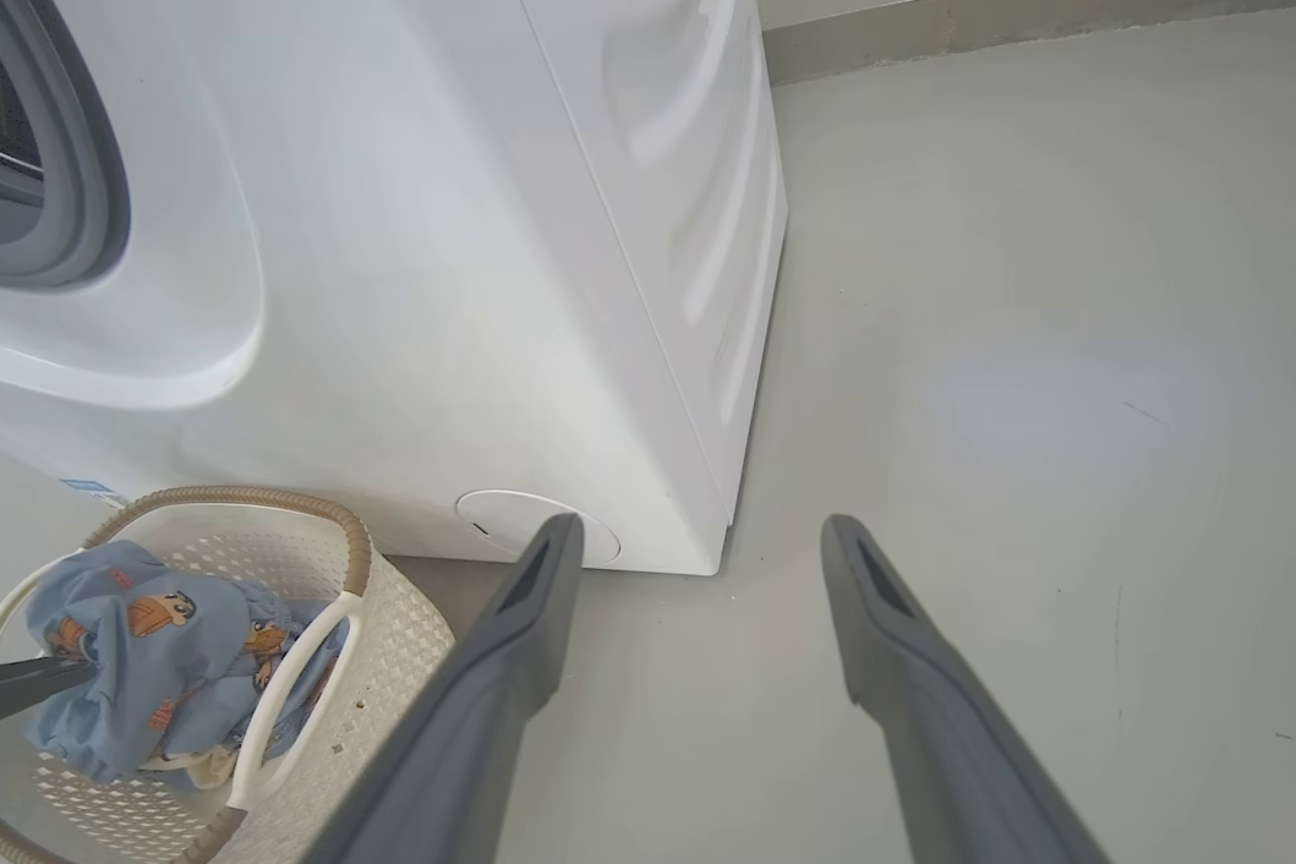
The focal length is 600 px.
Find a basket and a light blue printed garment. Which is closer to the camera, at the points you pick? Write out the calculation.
Basket: pixel (71, 825), depth ≈ 33.2 cm
Light blue printed garment: pixel (185, 635), depth ≈ 36.8 cm
Comparison: 33.2 < 36.8
Answer: basket
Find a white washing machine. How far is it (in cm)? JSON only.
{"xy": [343, 244], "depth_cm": 20.7}
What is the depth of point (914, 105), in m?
0.700
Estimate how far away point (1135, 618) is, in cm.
32.6
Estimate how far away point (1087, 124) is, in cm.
59.7
